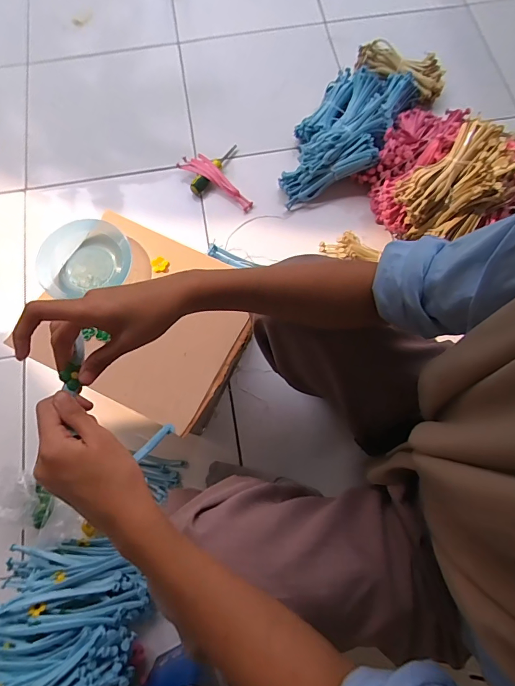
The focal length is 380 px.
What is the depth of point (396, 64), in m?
0.889
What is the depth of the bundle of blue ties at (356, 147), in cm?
86.2
